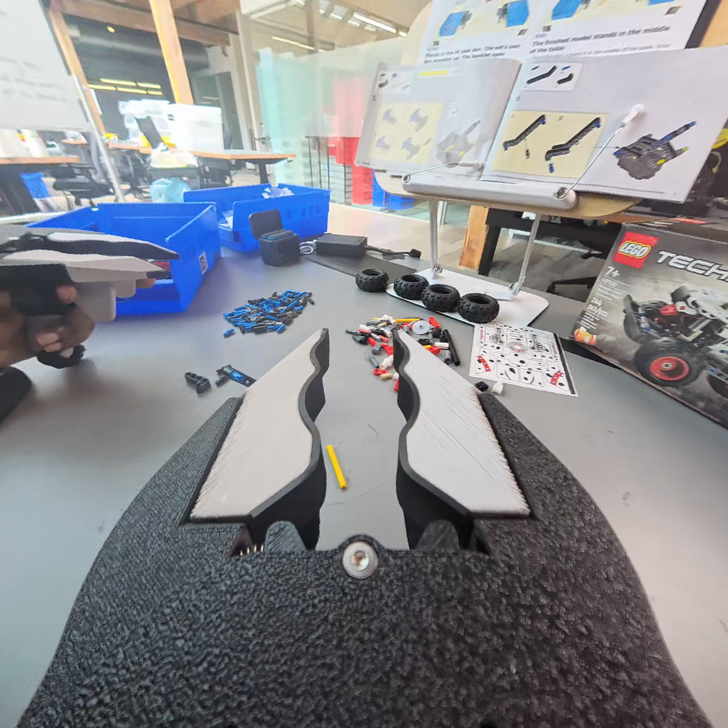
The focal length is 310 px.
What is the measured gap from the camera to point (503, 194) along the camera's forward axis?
0.356 metres

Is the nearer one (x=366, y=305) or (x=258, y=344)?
(x=258, y=344)

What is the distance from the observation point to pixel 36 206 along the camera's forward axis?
223.5cm

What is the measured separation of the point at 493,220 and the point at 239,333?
168.8 cm

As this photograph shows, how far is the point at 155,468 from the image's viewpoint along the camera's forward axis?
235 mm

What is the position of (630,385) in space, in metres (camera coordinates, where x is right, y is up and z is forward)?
(0.283, -0.022, 0.325)

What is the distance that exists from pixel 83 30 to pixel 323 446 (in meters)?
7.785

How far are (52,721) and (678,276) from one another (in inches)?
16.81

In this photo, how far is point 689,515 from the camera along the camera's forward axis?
0.692 feet

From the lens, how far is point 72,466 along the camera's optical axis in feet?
0.772

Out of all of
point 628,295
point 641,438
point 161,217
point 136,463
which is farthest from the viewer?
point 161,217

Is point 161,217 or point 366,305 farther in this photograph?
point 161,217

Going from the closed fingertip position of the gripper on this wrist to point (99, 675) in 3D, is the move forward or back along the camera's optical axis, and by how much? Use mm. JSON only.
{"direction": "back", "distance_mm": 113}

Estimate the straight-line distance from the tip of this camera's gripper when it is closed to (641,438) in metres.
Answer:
0.278

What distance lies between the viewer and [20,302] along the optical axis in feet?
0.822

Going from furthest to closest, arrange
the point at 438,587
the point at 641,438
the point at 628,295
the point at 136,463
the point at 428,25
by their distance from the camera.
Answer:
the point at 428,25 → the point at 628,295 → the point at 641,438 → the point at 136,463 → the point at 438,587

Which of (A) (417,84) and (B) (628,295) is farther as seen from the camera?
(A) (417,84)

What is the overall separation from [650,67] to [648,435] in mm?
346

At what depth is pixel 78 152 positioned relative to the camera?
331.8cm

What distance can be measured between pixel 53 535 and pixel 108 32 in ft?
25.648

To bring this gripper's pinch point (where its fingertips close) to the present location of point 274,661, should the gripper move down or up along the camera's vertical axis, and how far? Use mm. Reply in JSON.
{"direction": "down", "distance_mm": 55}

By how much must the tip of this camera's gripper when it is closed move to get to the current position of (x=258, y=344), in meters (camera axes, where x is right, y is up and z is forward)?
(-0.132, 0.010, 0.228)

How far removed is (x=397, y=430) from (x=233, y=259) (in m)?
0.554

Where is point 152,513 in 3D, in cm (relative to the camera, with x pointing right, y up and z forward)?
(-4.3, -3.1, 6.2)

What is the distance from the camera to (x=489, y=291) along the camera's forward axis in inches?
19.92

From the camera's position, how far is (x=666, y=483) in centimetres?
23.0

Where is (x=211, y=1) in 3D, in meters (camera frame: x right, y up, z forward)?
(-2.404, 5.692, 4.799)
